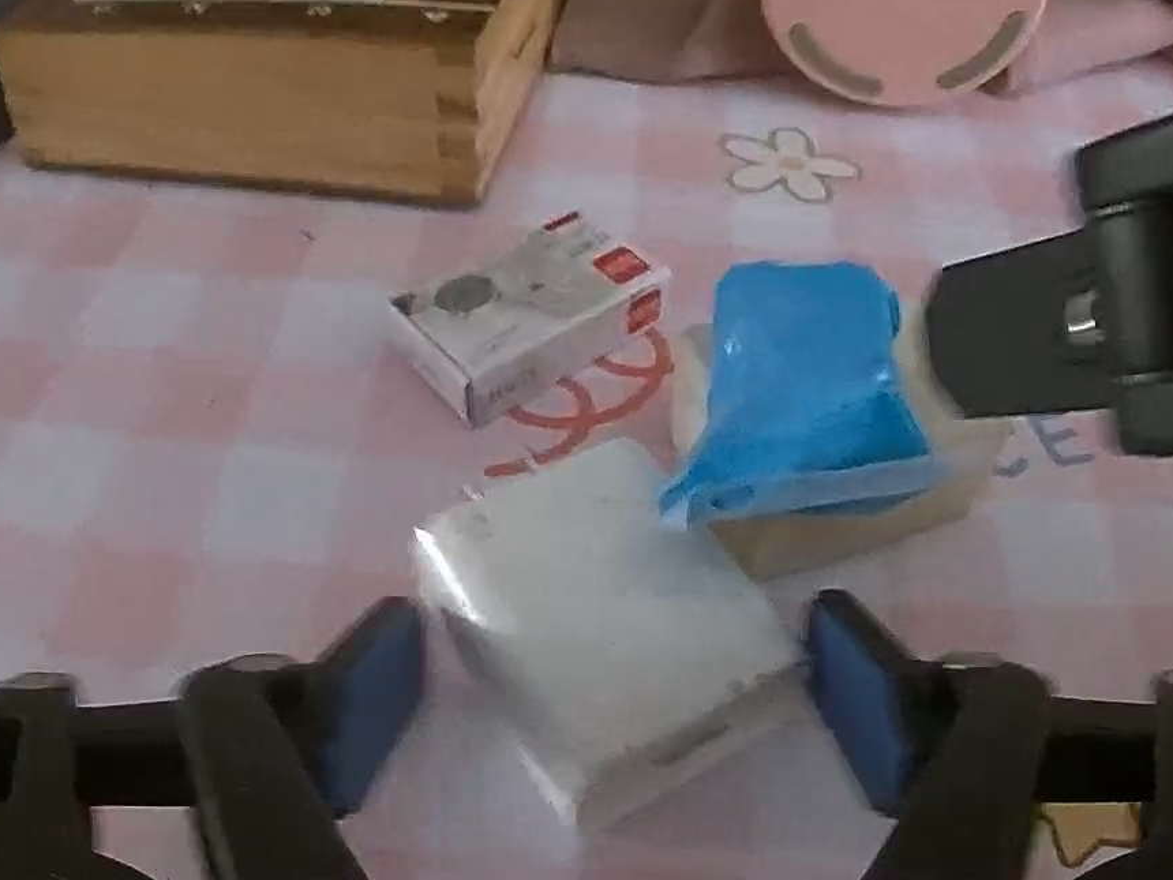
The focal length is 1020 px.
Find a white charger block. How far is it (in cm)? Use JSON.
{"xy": [633, 656], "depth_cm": 14.7}
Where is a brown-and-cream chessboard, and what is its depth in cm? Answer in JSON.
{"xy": [338, 10], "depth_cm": 23.6}
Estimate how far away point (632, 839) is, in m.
0.150
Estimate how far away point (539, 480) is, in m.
0.165
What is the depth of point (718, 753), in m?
0.156
